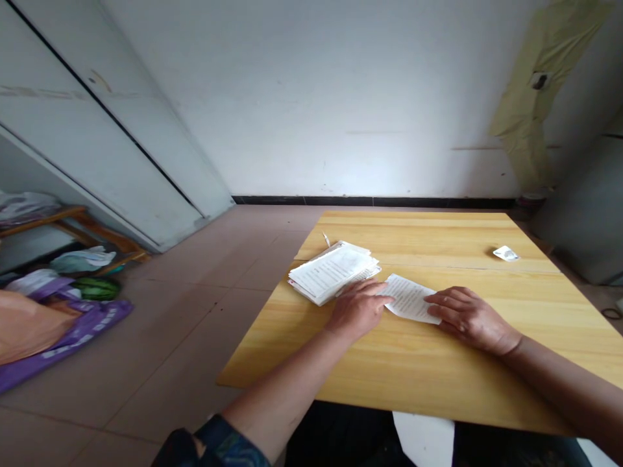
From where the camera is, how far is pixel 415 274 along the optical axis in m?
0.41

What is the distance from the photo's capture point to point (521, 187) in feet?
3.59

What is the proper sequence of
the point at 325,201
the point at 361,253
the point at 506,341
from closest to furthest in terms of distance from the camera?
1. the point at 506,341
2. the point at 361,253
3. the point at 325,201

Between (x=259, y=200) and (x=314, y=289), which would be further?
(x=259, y=200)

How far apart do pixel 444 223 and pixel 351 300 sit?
0.43 metres

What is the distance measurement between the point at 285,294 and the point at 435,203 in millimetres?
1609

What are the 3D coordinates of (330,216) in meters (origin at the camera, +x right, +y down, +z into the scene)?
(0.067, -0.075, 0.689)

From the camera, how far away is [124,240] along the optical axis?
5.242ft

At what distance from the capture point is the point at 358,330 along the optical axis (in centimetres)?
30.2

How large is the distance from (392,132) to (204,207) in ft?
5.35

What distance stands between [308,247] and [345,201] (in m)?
1.29

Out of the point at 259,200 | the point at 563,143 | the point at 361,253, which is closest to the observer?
the point at 361,253

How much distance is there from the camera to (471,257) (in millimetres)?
407

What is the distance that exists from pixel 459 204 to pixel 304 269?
5.365 ft

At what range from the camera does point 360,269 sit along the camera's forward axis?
42.8 centimetres

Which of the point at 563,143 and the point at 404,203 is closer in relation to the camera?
the point at 563,143

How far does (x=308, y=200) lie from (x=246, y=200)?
0.63 meters

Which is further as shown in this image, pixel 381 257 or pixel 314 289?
pixel 381 257

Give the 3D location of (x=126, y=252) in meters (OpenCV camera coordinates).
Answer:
(-1.140, 0.156, 1.635)

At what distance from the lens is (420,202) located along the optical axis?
157.6cm

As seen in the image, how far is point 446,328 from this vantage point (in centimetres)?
27.7

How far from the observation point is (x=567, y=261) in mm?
760

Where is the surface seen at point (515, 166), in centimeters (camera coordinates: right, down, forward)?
(131.0, -58.1, 104.6)
